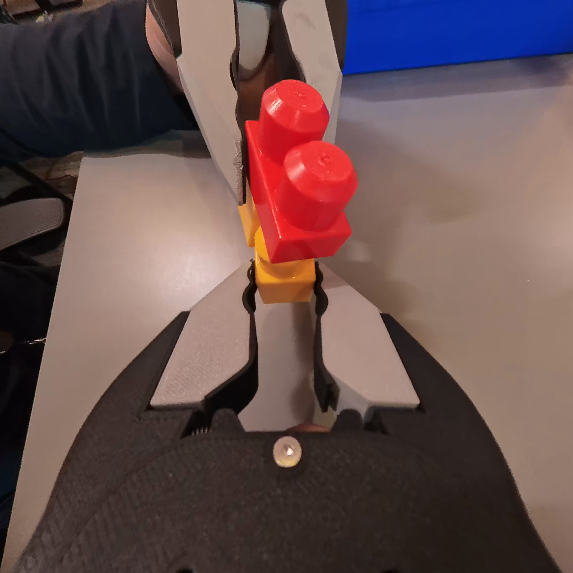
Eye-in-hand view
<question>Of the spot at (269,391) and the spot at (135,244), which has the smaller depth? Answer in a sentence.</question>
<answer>Out of the spot at (269,391) and the spot at (135,244), closest to the camera is the spot at (269,391).</answer>
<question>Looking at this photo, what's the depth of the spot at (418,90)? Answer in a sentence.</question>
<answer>The depth at the spot at (418,90) is 9.6 inches.</answer>
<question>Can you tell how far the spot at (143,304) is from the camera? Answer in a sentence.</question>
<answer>The distance from the camera to the spot at (143,304) is 7.9 inches.</answer>
